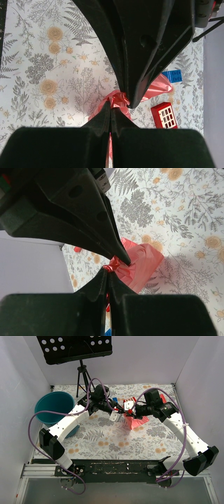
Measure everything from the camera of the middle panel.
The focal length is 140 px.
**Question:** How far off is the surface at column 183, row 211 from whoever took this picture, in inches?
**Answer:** The estimated depth of the surface at column 183, row 211 from the camera is 14 inches.

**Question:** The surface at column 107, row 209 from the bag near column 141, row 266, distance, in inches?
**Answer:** The distance of the surface at column 107, row 209 from the bag near column 141, row 266 is about 4 inches.

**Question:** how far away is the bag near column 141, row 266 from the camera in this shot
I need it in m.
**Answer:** The bag near column 141, row 266 appears at a camera distance of 0.18 meters.

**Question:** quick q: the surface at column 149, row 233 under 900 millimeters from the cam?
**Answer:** yes

